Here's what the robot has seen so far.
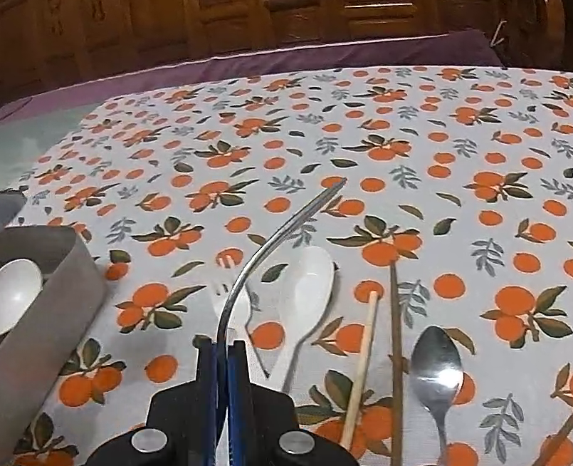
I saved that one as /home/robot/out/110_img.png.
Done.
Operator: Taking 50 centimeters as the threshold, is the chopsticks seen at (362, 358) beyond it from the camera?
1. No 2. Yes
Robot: 1
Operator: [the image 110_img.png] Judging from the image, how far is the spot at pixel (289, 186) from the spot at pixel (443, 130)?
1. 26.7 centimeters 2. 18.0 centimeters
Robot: 2
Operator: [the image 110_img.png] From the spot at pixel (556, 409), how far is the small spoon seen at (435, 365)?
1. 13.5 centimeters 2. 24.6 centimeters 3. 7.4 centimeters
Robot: 3
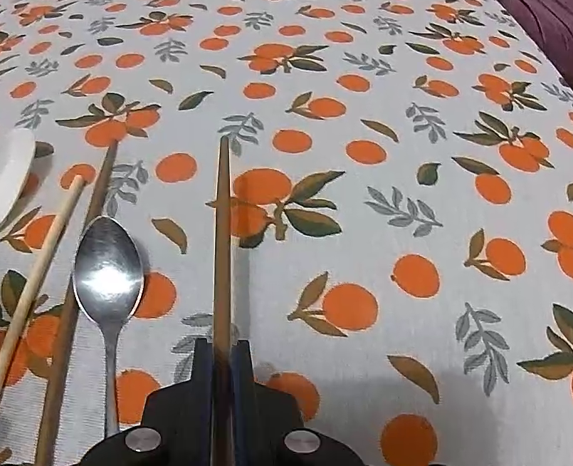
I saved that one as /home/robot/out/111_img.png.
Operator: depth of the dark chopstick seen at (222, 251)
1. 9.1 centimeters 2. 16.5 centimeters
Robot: 2
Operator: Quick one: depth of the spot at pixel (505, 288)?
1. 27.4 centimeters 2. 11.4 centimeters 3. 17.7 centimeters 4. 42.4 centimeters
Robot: 3
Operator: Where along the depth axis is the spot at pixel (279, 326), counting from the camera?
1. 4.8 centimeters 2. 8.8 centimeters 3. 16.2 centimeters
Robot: 3
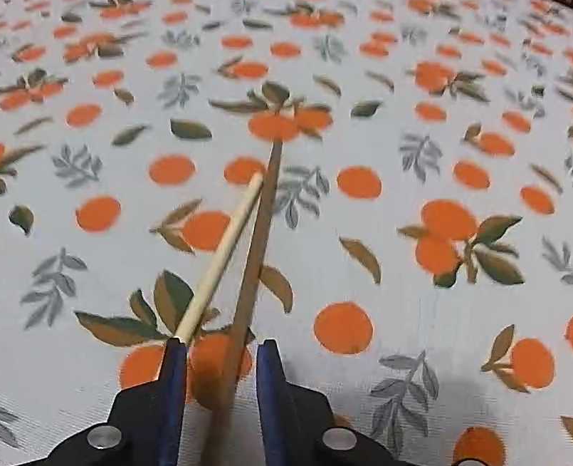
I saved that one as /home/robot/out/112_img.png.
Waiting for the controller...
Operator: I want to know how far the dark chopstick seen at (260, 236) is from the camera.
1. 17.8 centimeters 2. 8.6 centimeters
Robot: 1
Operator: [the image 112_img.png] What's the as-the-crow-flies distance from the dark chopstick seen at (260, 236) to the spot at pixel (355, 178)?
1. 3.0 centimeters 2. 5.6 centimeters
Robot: 2
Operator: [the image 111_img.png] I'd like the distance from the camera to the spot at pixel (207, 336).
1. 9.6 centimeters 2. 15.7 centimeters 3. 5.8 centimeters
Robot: 2
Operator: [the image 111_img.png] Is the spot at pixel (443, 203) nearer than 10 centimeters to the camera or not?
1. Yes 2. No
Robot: 2
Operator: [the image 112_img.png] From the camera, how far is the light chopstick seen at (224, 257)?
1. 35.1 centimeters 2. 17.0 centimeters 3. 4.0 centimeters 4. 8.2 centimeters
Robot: 2
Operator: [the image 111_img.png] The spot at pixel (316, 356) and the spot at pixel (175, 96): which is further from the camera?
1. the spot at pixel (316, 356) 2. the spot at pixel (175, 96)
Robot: 2
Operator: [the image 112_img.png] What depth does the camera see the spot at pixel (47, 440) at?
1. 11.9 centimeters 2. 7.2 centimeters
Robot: 1
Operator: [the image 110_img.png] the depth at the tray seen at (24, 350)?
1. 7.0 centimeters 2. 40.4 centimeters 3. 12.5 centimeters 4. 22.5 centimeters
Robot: 4
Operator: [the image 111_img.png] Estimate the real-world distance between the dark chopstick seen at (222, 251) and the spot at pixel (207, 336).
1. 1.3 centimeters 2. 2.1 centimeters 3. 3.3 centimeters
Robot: 3
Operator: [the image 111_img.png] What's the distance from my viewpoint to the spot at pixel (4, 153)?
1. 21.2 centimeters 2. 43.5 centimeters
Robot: 1
